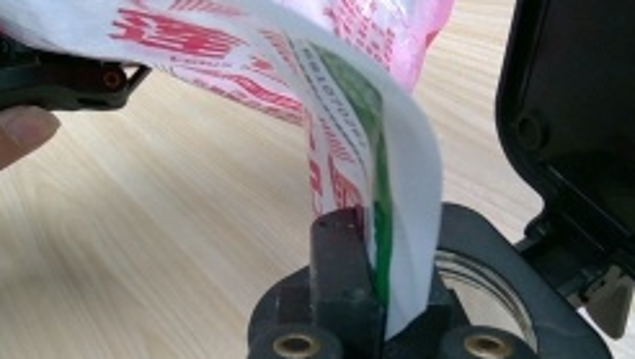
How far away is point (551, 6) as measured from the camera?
0.13 m

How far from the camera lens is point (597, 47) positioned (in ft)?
0.39

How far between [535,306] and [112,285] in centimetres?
22.0

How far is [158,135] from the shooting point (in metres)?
0.36

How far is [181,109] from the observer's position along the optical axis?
0.37 m

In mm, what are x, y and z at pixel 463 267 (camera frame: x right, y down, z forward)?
(38, 23, 145)

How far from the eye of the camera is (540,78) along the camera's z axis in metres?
0.14

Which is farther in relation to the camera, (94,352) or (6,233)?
(6,233)

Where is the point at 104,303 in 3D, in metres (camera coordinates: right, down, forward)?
(-0.107, 0.062, 0.277)

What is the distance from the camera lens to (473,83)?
317 millimetres

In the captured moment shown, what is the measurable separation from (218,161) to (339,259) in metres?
0.25

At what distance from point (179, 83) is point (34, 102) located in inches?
8.51

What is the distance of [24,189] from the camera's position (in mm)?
358

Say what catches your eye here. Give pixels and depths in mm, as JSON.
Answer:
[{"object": "black collar", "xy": [486, 282], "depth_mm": 141}]

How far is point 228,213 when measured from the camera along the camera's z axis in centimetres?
29.8

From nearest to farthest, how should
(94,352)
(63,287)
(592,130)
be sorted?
(592,130) → (94,352) → (63,287)

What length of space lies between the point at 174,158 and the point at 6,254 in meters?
0.11

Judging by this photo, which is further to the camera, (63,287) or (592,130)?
(63,287)
